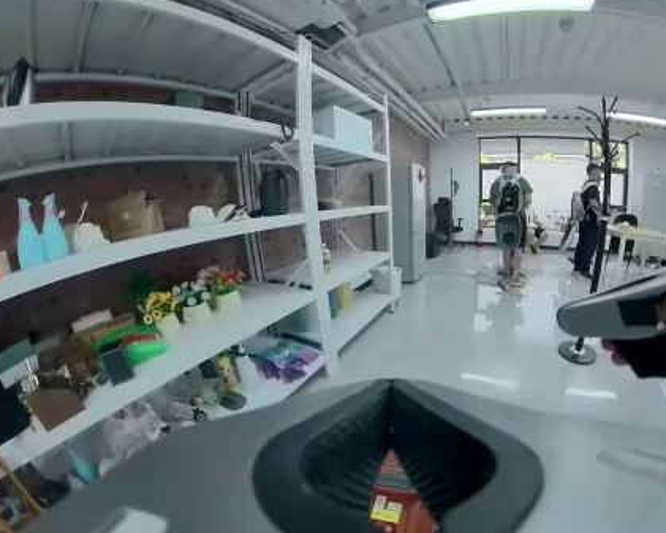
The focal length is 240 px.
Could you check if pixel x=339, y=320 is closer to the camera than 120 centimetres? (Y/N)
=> N
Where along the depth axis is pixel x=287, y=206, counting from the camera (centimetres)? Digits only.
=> 113.5
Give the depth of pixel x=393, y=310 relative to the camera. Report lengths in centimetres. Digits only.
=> 217.3
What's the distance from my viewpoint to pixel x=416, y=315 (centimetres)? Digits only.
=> 205.8
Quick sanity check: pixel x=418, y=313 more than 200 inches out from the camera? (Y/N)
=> N
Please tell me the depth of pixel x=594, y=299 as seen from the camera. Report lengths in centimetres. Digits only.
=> 9.9
